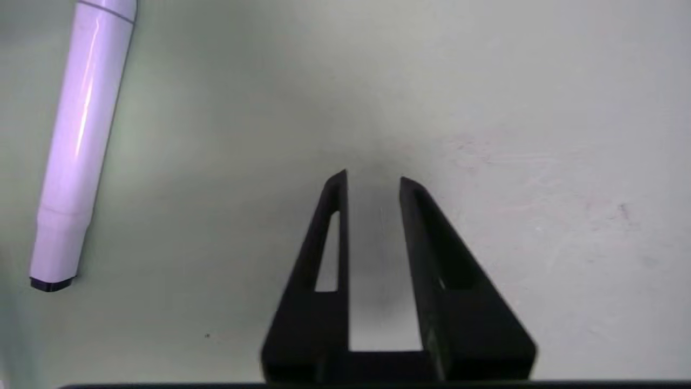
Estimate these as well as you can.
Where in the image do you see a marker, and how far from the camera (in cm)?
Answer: column 81, row 146, 13.6 cm
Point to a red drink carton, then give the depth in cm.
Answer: I can't answer that: there isn't a red drink carton in the photo.
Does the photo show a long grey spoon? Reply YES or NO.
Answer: NO
